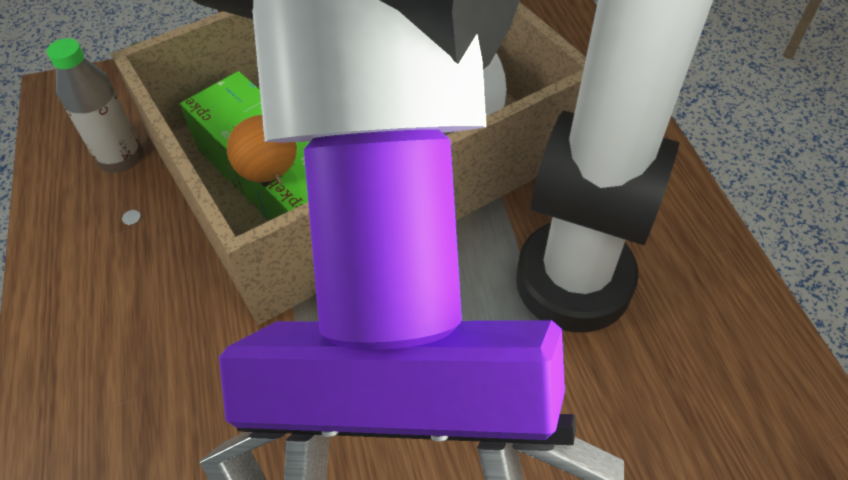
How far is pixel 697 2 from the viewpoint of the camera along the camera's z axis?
40.1 cm

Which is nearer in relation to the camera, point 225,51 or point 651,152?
point 651,152

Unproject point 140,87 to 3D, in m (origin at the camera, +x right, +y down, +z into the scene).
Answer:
(-0.279, -0.150, 0.702)

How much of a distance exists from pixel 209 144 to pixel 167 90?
0.091 meters

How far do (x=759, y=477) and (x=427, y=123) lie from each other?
539 millimetres

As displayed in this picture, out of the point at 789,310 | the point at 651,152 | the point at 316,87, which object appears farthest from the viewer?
the point at 789,310

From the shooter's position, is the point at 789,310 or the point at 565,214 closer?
the point at 565,214

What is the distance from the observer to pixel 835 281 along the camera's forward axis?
1.568 meters

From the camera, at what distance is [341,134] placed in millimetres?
196

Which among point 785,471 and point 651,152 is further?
point 785,471

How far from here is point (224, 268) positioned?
2.359 feet

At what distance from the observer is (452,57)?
18.7cm

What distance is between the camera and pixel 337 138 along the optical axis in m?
0.196

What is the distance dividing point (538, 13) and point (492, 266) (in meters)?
0.413

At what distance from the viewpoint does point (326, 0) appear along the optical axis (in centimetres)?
17.8

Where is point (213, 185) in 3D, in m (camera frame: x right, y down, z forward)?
(-0.230, -0.060, 0.780)

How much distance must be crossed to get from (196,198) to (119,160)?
223 millimetres

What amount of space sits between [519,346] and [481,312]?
0.491 meters

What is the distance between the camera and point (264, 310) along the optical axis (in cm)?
66.8

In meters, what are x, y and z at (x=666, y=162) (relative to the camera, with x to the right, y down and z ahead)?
(0.178, -0.057, 0.525)

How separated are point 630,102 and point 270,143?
1.067ft

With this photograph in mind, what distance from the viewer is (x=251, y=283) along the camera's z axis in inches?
24.73

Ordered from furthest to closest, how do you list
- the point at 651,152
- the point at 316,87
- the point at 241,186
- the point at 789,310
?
the point at 241,186, the point at 789,310, the point at 651,152, the point at 316,87
